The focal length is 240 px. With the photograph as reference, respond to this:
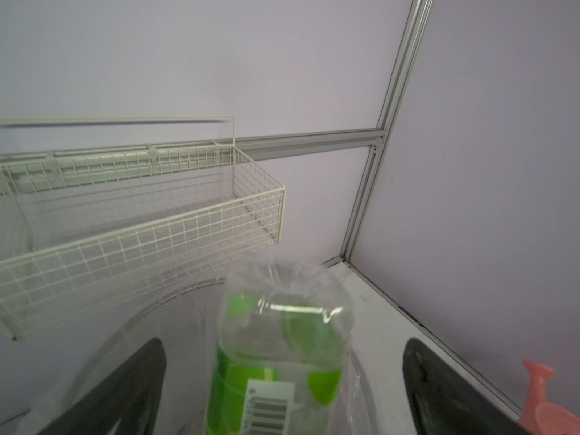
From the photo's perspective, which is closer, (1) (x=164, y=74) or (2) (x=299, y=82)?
(1) (x=164, y=74)

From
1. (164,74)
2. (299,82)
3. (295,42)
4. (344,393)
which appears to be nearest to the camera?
(344,393)

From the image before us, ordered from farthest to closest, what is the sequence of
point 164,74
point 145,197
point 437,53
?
point 437,53
point 145,197
point 164,74

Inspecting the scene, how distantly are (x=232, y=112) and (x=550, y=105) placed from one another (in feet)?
1.765

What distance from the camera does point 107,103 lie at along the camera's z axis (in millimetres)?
287

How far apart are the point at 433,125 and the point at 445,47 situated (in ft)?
0.479

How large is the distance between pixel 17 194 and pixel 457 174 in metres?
0.741

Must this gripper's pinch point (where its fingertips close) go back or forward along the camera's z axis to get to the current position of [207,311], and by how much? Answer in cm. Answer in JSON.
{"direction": "forward", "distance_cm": 22.7}

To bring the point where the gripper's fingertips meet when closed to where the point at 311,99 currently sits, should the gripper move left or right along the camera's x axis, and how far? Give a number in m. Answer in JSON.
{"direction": "right", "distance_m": 0.043}

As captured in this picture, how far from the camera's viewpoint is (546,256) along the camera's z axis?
0.471 meters

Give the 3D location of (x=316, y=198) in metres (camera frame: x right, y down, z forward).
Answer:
(0.067, -0.047, 0.634)

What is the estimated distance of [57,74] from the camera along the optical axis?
25.1cm

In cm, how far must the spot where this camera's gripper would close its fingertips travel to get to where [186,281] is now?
24.3

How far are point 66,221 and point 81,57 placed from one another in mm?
188

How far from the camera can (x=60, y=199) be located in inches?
11.85

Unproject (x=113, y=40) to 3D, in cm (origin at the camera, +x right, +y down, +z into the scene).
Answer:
(-19.6, -18.3, 26.5)

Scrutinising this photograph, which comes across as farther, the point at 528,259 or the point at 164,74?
the point at 528,259

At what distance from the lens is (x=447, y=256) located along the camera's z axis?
2.004 ft

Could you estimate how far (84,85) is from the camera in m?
0.267

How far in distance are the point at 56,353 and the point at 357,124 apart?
0.716 meters

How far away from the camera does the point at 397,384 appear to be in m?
0.521

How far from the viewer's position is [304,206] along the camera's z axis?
61.7cm

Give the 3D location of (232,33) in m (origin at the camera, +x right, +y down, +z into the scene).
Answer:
(-0.079, -0.238, 0.333)

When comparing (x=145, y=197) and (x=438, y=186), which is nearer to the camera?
(x=145, y=197)

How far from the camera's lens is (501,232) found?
0.515 metres

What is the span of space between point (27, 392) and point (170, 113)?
49.1 cm

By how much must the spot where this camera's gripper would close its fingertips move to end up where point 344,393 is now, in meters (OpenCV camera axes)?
(0.053, 0.103, 0.135)
